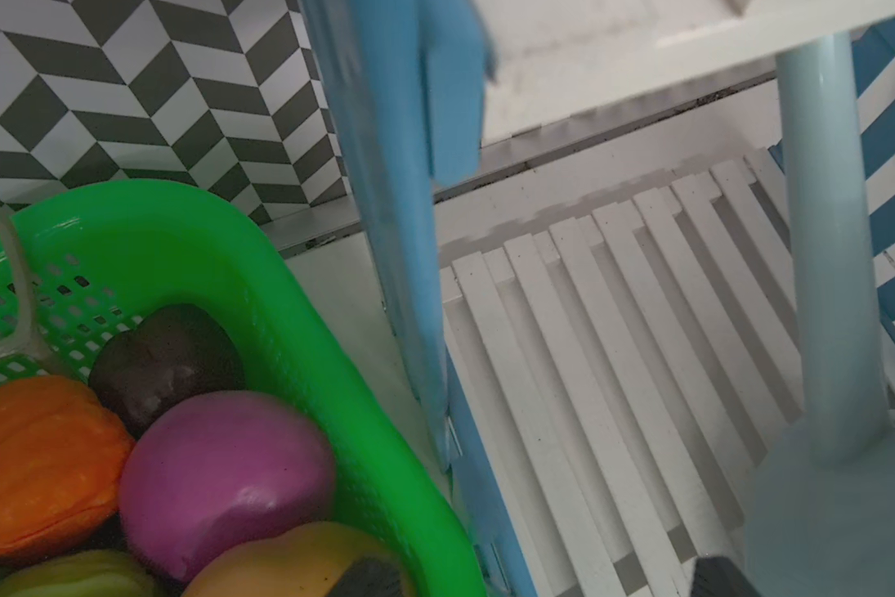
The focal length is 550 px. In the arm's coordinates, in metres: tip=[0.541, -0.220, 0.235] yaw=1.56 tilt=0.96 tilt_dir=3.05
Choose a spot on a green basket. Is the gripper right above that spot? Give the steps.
Green basket: at (228, 242)
Going straight down, the gripper lands at: (449, 543)
Error right in the picture: about -0.102 m
Error up in the picture: about 0.111 m
Picture right, in the arm's axes = (cos(yaw), sin(yaw)) = (cos(1.56), sin(1.56)) = (0.011, 1.000)
Picture up, in the arm's axes = (-sin(yaw), cos(yaw)) = (-1.000, 0.011)
Move = error right * picture right + error up * picture up = -0.102 * (0.011, 1.000) + 0.111 * (-1.000, 0.011) = (-0.112, -0.101) m
Goal = tip + move = (0.541, -0.220) + (-0.112, -0.101) = (0.429, -0.321) m
Distance to move = sqrt((-0.112)^2 + (-0.101)^2) = 0.151 m
Lined up (within 0.02 m)? 0.151 >= 0.02, so no
